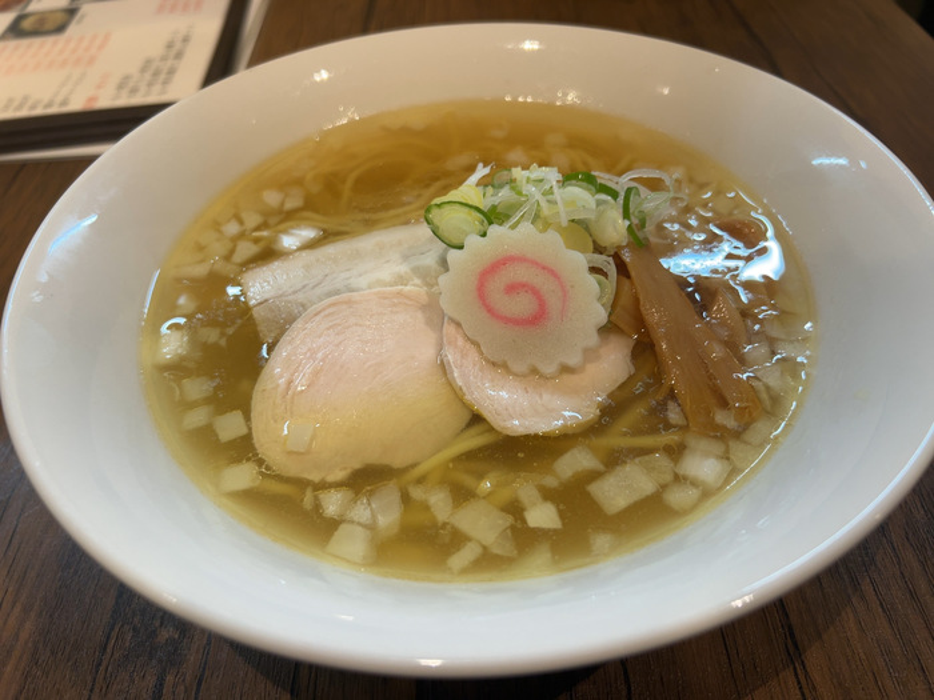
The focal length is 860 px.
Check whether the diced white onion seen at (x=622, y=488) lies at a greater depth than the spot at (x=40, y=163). no
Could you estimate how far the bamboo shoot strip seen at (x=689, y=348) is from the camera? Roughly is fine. Roughly 204 mm from the viewpoint.
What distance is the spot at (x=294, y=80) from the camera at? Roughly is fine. I'd estimate 264 mm.
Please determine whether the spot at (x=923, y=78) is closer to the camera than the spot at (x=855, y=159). no
